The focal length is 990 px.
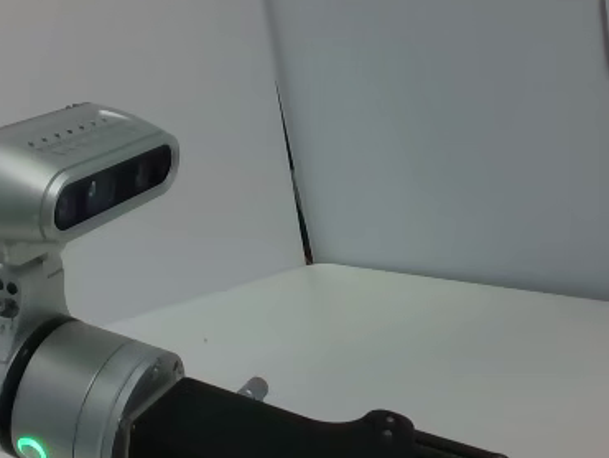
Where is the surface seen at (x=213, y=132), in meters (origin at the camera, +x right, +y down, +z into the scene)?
(-0.086, -0.091, 0.937)

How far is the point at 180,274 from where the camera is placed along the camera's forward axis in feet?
3.06

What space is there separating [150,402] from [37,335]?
52 millimetres

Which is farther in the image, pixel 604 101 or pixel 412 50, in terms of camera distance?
pixel 412 50

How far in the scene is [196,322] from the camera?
0.86 metres

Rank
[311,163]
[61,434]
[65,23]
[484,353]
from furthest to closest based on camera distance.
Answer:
1. [311,163]
2. [65,23]
3. [484,353]
4. [61,434]

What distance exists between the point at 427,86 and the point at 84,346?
0.49 m

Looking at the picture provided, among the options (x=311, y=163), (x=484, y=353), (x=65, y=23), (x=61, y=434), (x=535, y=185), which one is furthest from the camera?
(x=311, y=163)

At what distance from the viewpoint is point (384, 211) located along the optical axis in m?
0.89

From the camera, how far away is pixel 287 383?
0.66 meters

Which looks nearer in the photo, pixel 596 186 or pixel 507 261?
pixel 596 186

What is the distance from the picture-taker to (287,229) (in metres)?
0.99

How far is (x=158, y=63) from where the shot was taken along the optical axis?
2.954 feet

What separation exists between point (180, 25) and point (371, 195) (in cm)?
23.1

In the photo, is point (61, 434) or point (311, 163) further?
point (311, 163)

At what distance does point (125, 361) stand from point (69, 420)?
0.097 ft

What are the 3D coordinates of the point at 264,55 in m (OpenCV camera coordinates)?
(-0.039, -0.166, 0.958)

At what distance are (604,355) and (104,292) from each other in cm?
45.7

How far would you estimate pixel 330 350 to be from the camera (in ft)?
2.35

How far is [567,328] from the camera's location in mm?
675

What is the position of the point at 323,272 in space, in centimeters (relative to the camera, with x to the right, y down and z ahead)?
(1.8, 4.2, 96.1)

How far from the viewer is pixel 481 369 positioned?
0.63m

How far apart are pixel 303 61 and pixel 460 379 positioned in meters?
0.41
